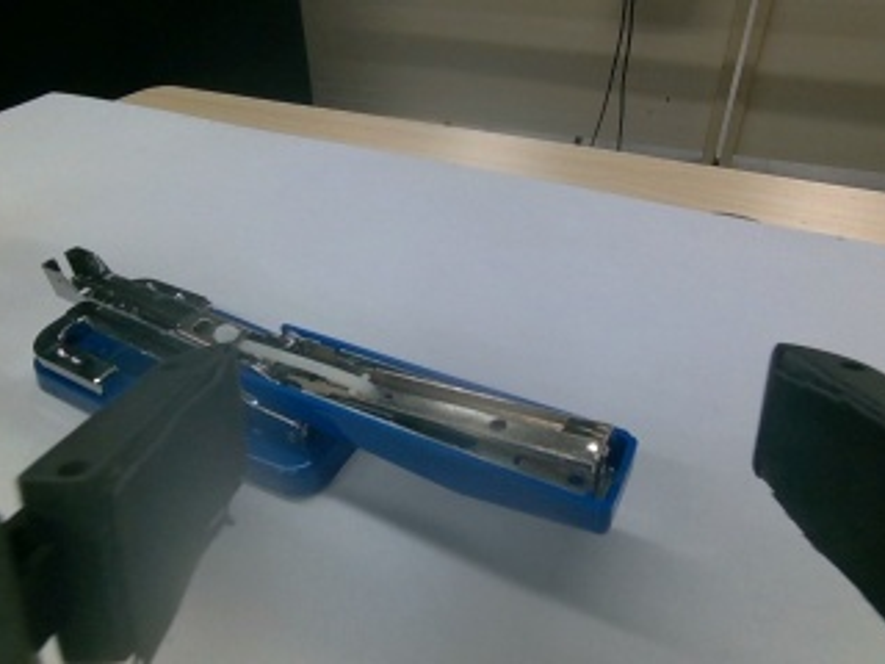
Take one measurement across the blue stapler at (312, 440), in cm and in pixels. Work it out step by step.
True size ~ 4.7 cm
Edges: (294, 494), (345, 345)
Size in pixels = sqrt((345 - 294)**2 + (494 - 345)**2) = 157 px
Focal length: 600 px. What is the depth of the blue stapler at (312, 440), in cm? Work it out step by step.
Depth = focal length * true size / size in pixels = 600 * 4.7 / 157 = 18.0 cm
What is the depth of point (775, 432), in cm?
8.9
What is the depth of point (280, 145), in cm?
39.2
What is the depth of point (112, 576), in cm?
6.2
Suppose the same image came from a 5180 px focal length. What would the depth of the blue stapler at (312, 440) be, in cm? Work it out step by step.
Depth = focal length * true size / size in pixels = 5180 * 4.7 / 157 = 155.1 cm
